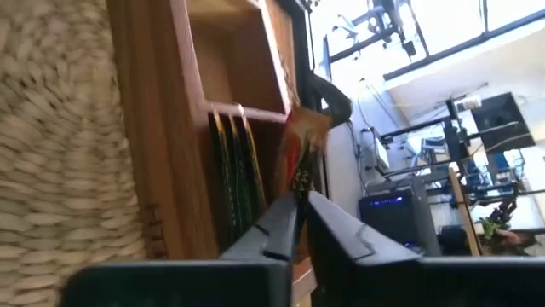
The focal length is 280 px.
(1) Are the gripper fingertips closer than 0.03m to the brown wooden divided box @ (184, 128)?
a) No
b) Yes
Solution: a
